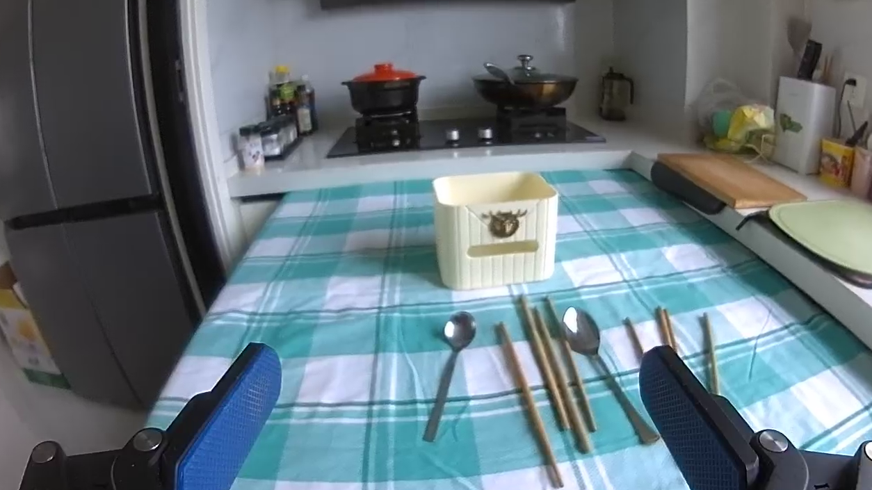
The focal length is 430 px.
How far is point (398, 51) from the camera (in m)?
1.437
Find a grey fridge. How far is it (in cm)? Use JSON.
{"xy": [96, 250], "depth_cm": 92.2}
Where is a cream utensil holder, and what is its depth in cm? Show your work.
Pixel: (494, 222)
Edges: (435, 234), (556, 226)
Apparent span = sqrt((556 - 435)**2 + (234 - 226)**2) = 121 px
True span ~ 16.4 cm
Depth = focal length * true span / apparent span = 430 * 16.4 / 121 = 58.3 cm
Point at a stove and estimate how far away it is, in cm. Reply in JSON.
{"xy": [374, 134], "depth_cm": 119.9}
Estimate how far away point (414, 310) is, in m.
0.553
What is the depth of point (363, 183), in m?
1.003
